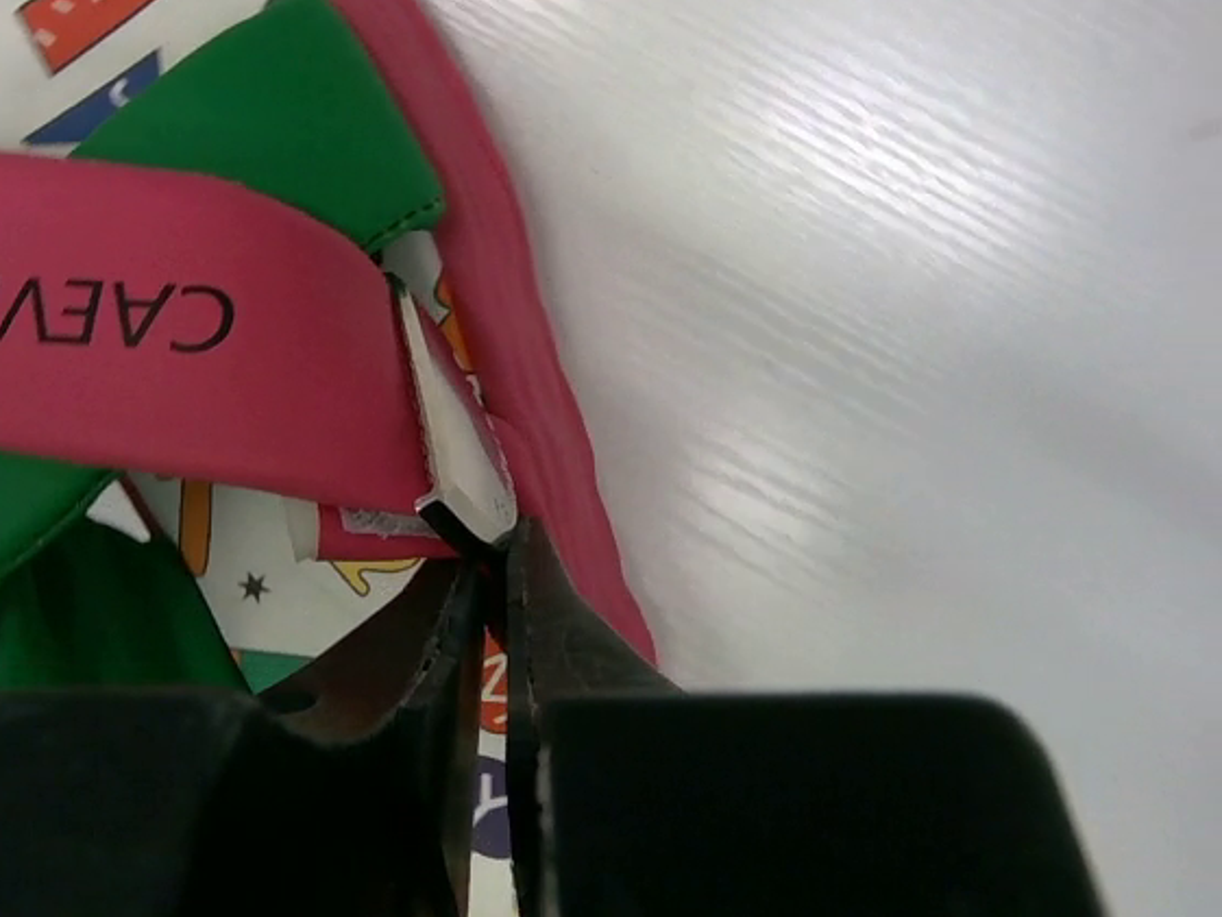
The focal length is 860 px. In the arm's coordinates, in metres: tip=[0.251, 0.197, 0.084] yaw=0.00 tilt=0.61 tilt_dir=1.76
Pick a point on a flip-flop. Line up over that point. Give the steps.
Flip-flop: pixel (192, 40)
Going straight down, the gripper lands at: (524, 477)
Offset right in the image ≈ -0.059 m
Offset up in the image ≈ 0.085 m
Image right, in the arm's axes = (cos(yaw), sin(yaw)) = (cos(0.00), sin(0.00)) = (1.000, 0.000)
Image up, in the arm's axes = (-sin(yaw), cos(yaw)) = (0.000, 1.000)
Move = offset right · image right + offset up · image up = -0.059 · (1.000, 0.000) + 0.085 · (0.000, 1.000) = (-0.059, 0.085) m
Goal = tip + move = (0.251, 0.197) + (-0.059, 0.085) = (0.192, 0.282) m
Distance to move = √((-0.059)² + 0.085²) = 0.103 m
Already lined up (within 0.02 m)? 0.103 ≥ 0.02, so no
